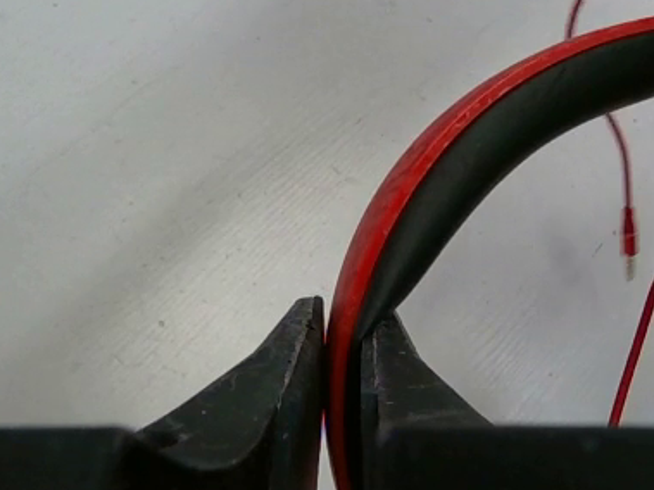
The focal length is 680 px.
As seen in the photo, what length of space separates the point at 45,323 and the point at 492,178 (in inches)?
9.62

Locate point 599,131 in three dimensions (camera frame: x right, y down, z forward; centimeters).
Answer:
(15.9, -6.6, 38.3)

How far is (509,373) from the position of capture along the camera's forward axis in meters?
0.340

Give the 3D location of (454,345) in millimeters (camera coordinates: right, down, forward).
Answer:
(65, 51, 339)

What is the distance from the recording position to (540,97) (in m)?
0.121

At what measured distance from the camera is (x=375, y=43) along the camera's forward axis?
0.369 m

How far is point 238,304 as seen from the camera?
1.064 feet

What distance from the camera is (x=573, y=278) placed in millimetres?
359

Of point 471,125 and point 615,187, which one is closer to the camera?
point 471,125

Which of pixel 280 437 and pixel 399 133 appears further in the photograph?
pixel 399 133

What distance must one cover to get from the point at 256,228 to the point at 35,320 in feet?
0.349

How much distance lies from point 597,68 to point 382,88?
0.249 metres

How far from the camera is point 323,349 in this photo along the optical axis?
121mm

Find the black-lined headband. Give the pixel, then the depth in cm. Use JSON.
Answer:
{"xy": [523, 116], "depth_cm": 12.1}

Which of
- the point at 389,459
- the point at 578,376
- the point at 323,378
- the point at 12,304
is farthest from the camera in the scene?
the point at 578,376

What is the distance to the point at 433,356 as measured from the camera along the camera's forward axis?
0.336 metres

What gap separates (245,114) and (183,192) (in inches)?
2.02

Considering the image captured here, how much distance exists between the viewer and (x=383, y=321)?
0.123 metres
